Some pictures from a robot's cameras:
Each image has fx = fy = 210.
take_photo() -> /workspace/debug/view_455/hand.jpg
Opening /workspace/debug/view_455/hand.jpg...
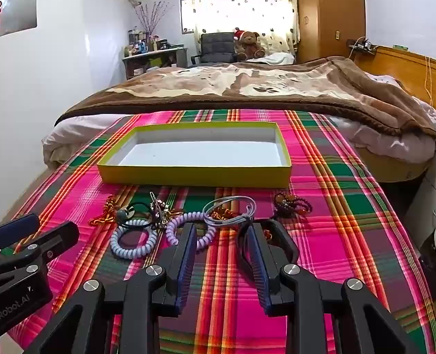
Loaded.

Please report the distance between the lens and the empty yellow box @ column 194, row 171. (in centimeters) 26.4
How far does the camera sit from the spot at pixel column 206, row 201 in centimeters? 25.9
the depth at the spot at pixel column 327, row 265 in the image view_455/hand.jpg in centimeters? 17.0
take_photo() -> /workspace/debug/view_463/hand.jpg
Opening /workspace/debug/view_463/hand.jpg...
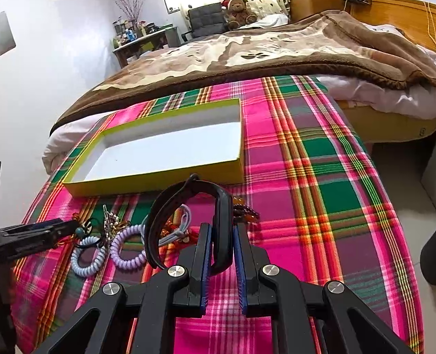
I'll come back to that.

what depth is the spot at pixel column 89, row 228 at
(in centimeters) 23.1
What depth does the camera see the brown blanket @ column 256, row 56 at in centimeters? 84.3
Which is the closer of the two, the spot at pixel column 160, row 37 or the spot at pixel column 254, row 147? spot at pixel column 254, row 147
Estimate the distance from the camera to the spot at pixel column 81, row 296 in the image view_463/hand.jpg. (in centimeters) 16.2
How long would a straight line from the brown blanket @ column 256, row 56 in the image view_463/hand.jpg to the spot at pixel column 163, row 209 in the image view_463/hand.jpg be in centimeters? 93.5
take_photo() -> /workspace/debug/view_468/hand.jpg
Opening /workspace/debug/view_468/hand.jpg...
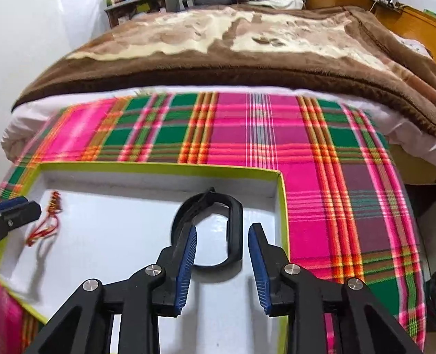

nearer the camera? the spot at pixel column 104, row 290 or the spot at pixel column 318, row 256 spot at pixel column 104, row 290
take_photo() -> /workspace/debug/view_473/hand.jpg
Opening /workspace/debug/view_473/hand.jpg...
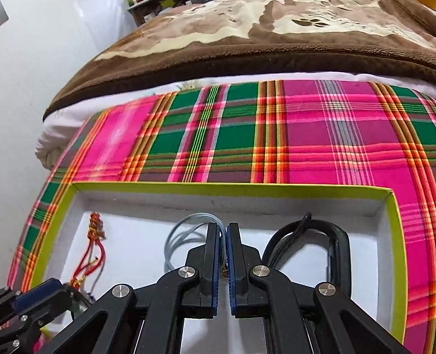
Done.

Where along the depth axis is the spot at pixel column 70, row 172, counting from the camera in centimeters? 25.5
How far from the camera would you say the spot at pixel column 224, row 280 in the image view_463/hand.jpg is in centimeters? 15.6
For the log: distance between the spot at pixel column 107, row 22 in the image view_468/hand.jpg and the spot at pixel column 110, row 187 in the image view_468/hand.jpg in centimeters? 248.0
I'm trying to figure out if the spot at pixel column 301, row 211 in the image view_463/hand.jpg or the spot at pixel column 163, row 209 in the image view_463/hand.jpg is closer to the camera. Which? spot at pixel column 163, row 209 in the image view_463/hand.jpg
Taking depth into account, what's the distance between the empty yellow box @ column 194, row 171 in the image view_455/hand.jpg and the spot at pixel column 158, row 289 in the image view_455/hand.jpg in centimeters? 20.0
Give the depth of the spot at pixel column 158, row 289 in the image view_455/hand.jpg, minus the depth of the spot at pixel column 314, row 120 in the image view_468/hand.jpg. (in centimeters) -16.9
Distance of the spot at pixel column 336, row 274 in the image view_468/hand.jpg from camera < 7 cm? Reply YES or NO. NO
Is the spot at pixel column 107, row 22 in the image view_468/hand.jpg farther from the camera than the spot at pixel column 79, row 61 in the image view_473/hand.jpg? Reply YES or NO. YES
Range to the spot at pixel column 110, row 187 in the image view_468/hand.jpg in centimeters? 19.7
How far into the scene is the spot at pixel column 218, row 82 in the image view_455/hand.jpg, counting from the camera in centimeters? 111.2
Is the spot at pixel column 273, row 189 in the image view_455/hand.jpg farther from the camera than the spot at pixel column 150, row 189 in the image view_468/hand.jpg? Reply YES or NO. YES
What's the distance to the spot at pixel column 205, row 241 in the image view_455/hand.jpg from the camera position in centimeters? 20.1
